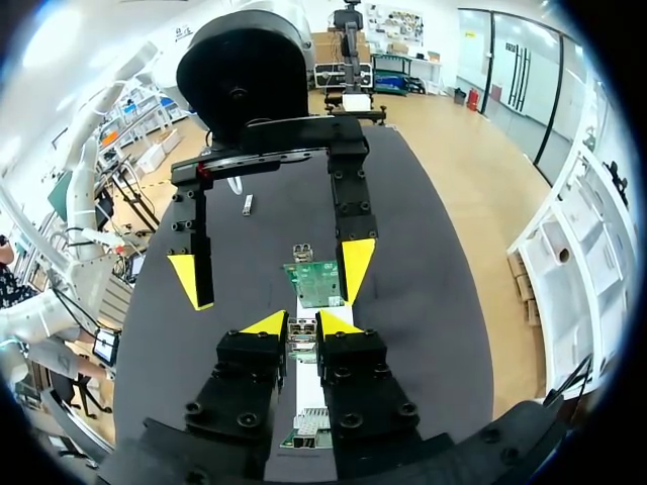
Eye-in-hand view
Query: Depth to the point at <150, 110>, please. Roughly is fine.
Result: 231 centimeters
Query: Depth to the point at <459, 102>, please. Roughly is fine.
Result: 262 centimeters
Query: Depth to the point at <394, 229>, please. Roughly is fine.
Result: 37 centimeters
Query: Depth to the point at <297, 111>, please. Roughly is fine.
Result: 12 centimeters
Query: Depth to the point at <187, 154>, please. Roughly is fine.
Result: 238 centimeters
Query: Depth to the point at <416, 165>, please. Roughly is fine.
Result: 47 centimeters
